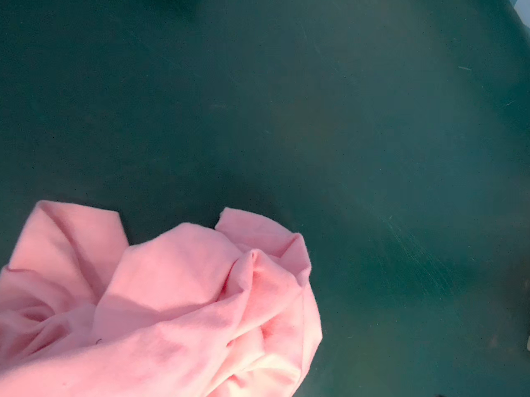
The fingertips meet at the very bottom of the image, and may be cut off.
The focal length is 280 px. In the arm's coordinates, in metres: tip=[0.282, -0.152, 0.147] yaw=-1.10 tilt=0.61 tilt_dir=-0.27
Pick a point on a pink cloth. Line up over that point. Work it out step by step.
Pink cloth: pixel (180, 320)
Where the gripper would land: (237, 325)
Offset right in the picture ≈ -0.028 m
Offset up in the picture ≈ 0.004 m
Picture right, in the arm's axes = (cos(yaw), sin(yaw)) = (cos(-1.10), sin(-1.10)) = (0.454, -0.891)
Picture up, in the arm's axes = (-sin(yaw), cos(yaw)) = (0.891, 0.454)
Move = offset right * picture right + offset up * picture up = -0.028 * (0.454, -0.891) + 0.004 * (0.891, 0.454) = (-0.009, 0.027) m
Target = tip + move = (0.282, -0.152) + (-0.009, 0.027) = (0.273, -0.125) m
Length of the move = sqrt((-0.009)^2 + 0.027^2) = 0.028 m
Lined up before moving (within 0.02 m)? 0.028 >= 0.02, so no
